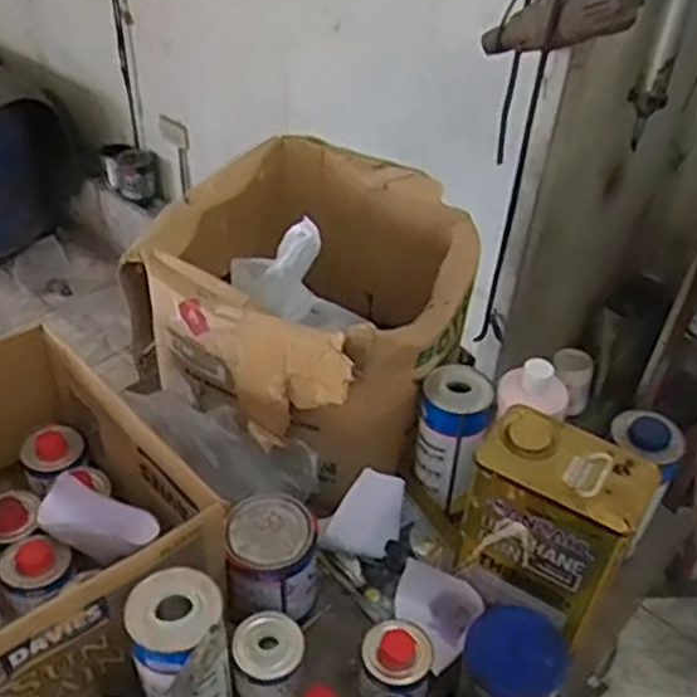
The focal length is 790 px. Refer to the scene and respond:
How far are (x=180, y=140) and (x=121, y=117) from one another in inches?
15.60

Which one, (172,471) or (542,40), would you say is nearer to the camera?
(172,471)

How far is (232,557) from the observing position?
2.642ft

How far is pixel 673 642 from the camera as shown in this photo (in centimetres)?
166.4

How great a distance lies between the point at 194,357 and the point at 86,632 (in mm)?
362

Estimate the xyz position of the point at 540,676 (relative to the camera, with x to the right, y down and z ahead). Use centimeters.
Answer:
(18.6, 31.8, 73.8)

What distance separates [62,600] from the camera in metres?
0.68

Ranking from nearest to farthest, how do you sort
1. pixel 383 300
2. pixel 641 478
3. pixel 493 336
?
pixel 641 478 → pixel 383 300 → pixel 493 336

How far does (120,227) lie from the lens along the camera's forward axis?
2623 millimetres

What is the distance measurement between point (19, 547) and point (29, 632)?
0.700ft

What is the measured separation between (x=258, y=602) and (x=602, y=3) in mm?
897

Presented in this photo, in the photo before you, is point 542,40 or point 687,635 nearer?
point 542,40

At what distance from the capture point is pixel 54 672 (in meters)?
0.70

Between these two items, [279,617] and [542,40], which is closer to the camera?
[279,617]

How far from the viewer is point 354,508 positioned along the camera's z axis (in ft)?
2.99

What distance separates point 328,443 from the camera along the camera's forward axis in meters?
0.93

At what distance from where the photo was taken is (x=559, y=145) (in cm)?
132.9

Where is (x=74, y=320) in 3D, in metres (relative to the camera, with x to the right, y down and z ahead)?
(-0.828, -0.082, 2.433)

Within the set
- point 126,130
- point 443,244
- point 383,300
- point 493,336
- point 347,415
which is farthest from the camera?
point 126,130

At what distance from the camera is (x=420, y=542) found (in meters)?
0.95

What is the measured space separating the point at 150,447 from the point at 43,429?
0.706ft

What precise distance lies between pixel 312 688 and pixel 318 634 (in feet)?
0.22

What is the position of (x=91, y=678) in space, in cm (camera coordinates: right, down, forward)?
(-24.5, 31.5, 73.9)
